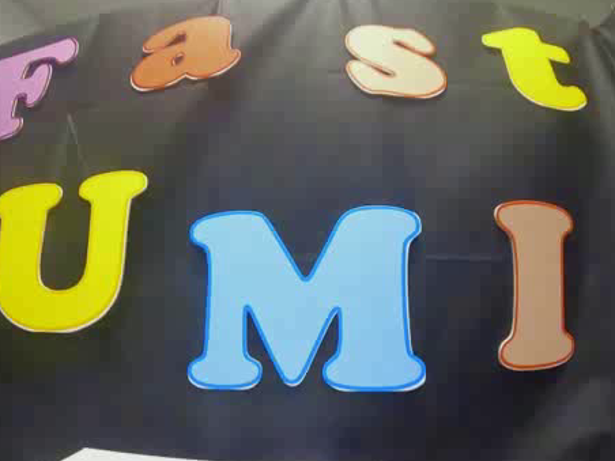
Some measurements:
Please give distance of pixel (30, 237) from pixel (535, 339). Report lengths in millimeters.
859
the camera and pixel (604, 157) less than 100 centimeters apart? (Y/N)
Y
